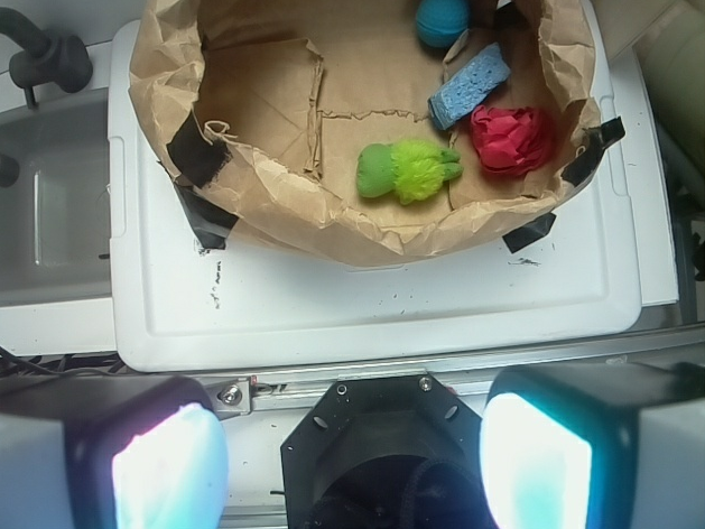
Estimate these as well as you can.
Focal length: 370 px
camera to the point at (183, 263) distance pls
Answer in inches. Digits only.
11.3
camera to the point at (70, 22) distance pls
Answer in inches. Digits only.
11.3
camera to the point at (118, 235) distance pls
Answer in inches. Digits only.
11.3
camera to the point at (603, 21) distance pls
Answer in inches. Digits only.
11.0
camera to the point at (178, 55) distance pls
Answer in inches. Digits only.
7.4
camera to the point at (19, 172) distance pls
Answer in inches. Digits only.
11.9
